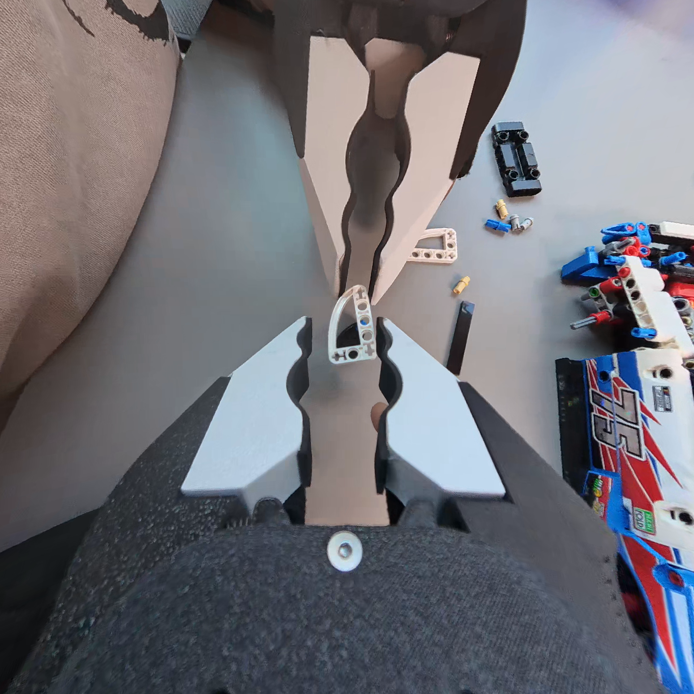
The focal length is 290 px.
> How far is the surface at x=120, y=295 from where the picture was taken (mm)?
Approximately 175 mm.
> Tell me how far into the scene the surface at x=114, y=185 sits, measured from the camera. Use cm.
Around 15.5 cm.
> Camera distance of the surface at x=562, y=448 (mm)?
Estimated at 174 mm.
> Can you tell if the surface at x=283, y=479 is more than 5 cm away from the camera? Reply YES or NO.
YES
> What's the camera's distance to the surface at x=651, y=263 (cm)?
It's about 17.9 cm away.
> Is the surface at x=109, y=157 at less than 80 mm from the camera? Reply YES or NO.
NO
